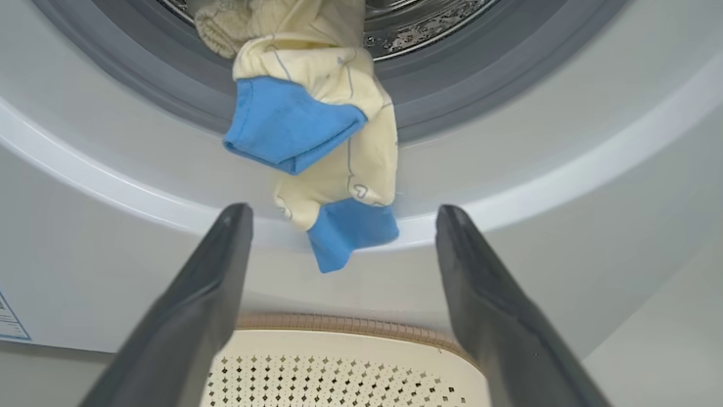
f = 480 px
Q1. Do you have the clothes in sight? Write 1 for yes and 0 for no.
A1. 1

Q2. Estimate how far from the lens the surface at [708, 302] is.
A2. 65cm.

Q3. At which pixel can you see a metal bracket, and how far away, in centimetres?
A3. The camera can't see the metal bracket from here.

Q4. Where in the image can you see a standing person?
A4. The camera can't see the standing person from here.

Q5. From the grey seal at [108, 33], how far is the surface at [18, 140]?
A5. 9cm.

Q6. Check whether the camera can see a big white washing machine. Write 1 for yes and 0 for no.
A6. 1

